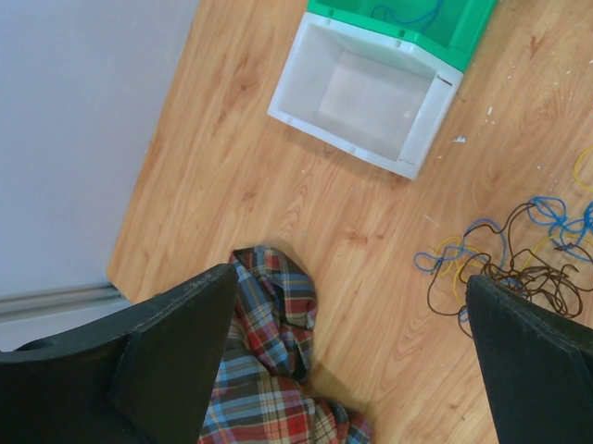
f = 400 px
Q1. If the plaid cloth located at [266, 370] were slid to the empty white bin located at [360, 153], which way would it move in the image, down or up?
A1. up

Q2. which way does the plaid cloth located at [266, 370] need to move to get to the empty white bin located at [360, 153]? left or right?
A2. right

Q3. Looking at this image, is the empty white bin located at [360, 153] narrow enough for a gripper whose fingers open to 21 cm? Yes or no?
A3. yes

